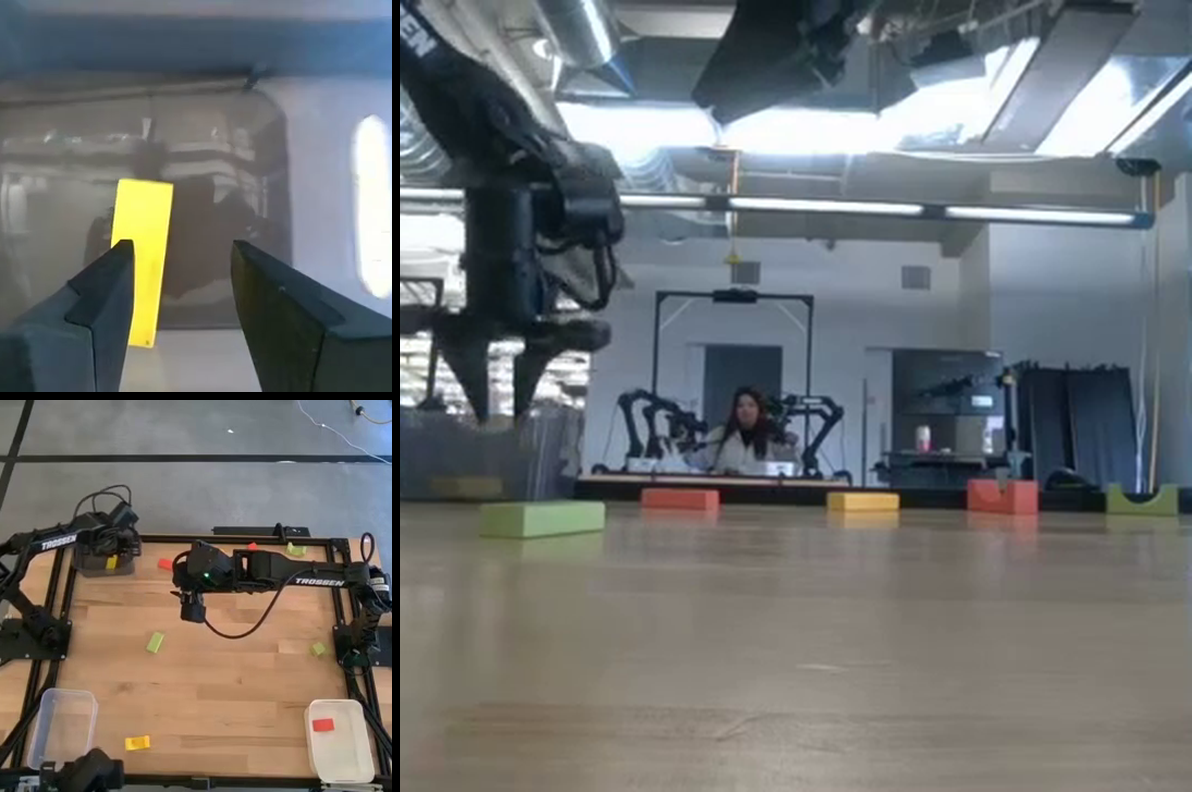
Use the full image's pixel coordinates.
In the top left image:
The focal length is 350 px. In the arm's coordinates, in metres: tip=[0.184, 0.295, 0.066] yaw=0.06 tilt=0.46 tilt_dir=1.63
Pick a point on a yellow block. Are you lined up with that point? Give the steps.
Yellow block: at (144, 256)
Spot straight below the gripper: (169, 252)
Offset right in the image ~ -0.013 m
Offset up in the image ~ -0.001 m
Image right, in the arm's axes = (cos(yaw), sin(yaw)) = (cos(0.06), sin(0.06)) = (0.998, 0.060)
Image up, in the arm's axes = (-sin(yaw), cos(yaw)) = (-0.060, 0.998)
Move = offset right * image right + offset up * image up = -0.013 * (0.998, 0.060) + (-0.001) * (-0.060, 0.998) = (-0.013, -0.002) m
New position = tip + move = (0.184, 0.295) + (-0.013, -0.002) = (0.171, 0.293) m
Length of the move = sqrt((-0.013)**2 + (-0.002)**2) = 0.013 m
Lined up (within 0.02 m)? 0.013 < 0.02, so yes
